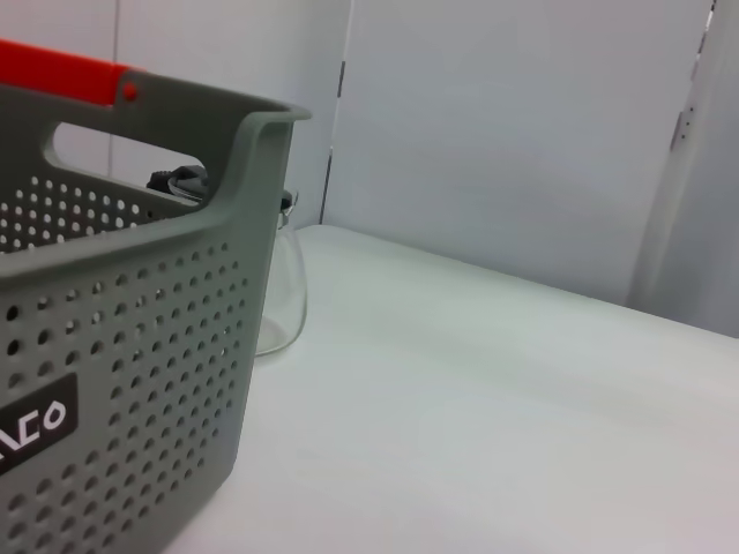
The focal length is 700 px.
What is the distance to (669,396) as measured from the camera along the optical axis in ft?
1.896

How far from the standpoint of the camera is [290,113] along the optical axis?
11.81 inches

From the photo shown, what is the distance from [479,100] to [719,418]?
18.25 inches

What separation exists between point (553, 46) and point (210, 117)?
1.872 ft

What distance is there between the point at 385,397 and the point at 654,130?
0.502 metres

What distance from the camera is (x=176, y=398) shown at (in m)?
0.280

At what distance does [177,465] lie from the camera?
298 mm

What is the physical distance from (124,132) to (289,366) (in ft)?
0.674

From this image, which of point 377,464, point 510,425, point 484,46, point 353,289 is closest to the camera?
point 377,464

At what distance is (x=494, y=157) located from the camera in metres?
0.861

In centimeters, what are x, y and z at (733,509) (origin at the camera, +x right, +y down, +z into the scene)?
(22.3, 13.8, 42.7)

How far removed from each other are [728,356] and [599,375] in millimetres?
190

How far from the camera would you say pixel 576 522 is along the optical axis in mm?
388

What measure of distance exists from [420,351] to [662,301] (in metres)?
0.399

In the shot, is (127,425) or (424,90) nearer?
(127,425)

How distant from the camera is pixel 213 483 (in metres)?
0.336

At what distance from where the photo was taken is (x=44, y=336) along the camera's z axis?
20.6cm

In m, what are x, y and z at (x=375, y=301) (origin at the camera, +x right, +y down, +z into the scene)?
(0.013, 0.020, 0.680)

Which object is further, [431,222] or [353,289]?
[431,222]

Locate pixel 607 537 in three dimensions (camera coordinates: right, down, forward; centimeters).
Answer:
(13.1, 13.7, 38.0)

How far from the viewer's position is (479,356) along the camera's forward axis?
1.940ft

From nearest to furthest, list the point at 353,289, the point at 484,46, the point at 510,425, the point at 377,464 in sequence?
1. the point at 377,464
2. the point at 510,425
3. the point at 353,289
4. the point at 484,46

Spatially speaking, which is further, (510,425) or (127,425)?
(510,425)
